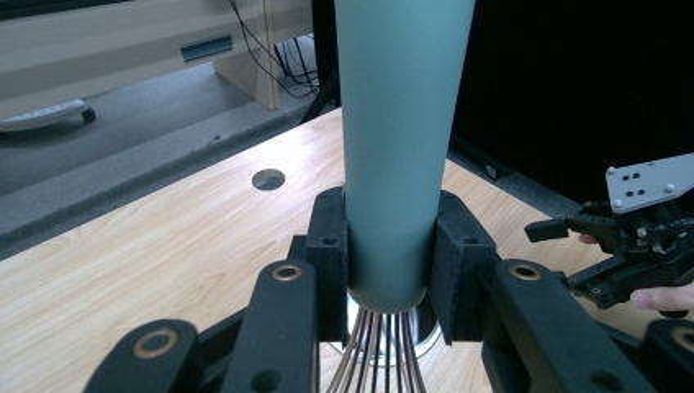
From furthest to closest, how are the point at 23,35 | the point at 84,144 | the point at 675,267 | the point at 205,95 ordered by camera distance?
the point at 205,95 > the point at 84,144 > the point at 23,35 > the point at 675,267

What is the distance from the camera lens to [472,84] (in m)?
1.232

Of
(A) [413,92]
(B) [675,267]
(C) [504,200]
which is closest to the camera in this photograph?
(A) [413,92]

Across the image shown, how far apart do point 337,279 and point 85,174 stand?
1625 mm

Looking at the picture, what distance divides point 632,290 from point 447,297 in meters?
0.317

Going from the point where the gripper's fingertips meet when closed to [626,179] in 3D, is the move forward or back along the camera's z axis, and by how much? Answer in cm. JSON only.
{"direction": "forward", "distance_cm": 18.3}

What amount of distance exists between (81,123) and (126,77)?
1.823 feet

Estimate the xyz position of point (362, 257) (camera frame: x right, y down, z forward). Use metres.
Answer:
(0.004, 0.015, 0.090)

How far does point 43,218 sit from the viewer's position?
3.915 feet

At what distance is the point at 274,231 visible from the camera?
1.511ft

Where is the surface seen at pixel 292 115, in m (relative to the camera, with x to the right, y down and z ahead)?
(-0.263, -0.388, 1.696)

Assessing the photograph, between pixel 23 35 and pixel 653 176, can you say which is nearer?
pixel 653 176

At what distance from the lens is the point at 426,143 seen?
72 millimetres

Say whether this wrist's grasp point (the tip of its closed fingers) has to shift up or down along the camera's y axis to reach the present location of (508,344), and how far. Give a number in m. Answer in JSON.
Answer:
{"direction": "down", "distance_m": 0.021}

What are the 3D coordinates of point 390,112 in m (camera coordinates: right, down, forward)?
(0.008, -0.016, 0.068)

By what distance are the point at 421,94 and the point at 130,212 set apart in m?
0.505

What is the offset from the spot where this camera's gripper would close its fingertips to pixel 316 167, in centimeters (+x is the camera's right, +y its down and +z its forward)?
(-5.7, -5.2, 43.9)

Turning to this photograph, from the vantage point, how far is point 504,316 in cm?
6.4

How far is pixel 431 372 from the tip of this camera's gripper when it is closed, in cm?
29.2

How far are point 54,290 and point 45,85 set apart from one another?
1046 millimetres

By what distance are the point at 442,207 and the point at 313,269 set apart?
0.041 m

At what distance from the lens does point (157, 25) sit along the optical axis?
120.4 cm

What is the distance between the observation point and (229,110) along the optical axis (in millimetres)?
1705

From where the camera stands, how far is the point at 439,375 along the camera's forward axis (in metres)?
0.343

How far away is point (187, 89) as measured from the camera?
5.990 ft

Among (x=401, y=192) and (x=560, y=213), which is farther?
(x=560, y=213)

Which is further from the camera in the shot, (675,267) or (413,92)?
(675,267)
